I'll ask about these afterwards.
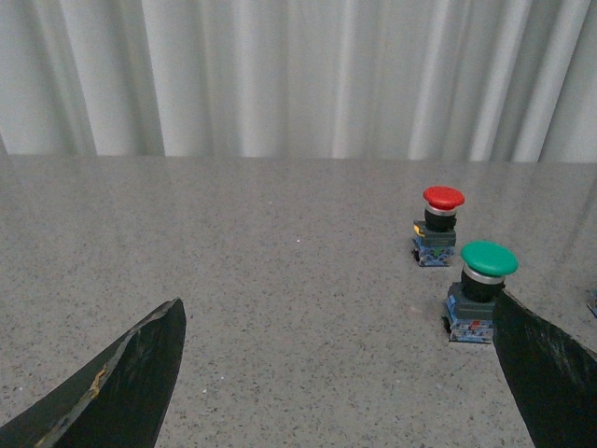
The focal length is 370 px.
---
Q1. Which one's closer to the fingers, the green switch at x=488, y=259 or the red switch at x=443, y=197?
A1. It's the green switch that's closer.

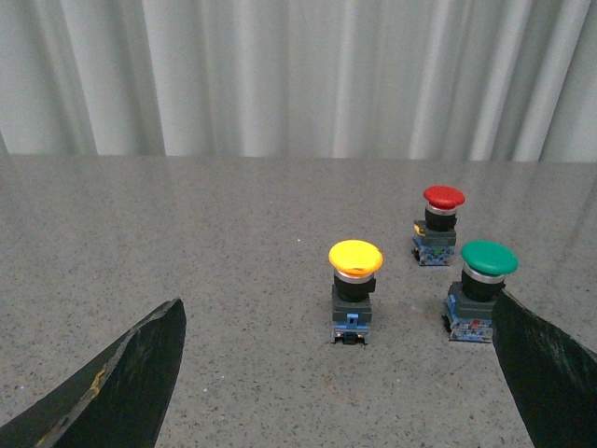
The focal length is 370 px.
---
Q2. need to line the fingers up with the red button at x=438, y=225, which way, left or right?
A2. Right, no doubt.

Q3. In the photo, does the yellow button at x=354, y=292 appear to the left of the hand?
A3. no

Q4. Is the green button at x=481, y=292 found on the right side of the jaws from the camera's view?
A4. yes

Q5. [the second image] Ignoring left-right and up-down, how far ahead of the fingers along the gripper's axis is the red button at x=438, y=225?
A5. About 9.4 in along the axis.

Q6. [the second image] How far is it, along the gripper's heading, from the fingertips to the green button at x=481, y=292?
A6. Approximately 5.3 in.

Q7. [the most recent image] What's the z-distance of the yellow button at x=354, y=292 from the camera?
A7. 10.6 in.

